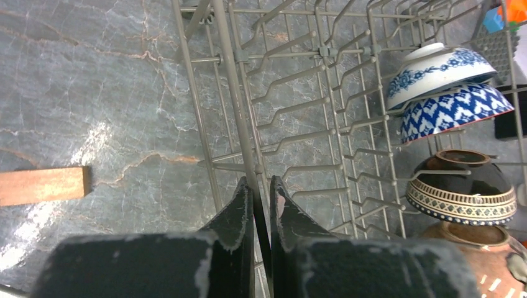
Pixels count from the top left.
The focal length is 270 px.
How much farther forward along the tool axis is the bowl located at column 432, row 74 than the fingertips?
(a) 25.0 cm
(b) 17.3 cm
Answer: b
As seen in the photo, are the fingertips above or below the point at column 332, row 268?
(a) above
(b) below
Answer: a
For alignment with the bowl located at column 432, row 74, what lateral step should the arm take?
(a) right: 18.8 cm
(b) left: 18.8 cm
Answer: a
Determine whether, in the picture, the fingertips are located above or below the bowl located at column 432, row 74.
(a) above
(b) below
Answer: b
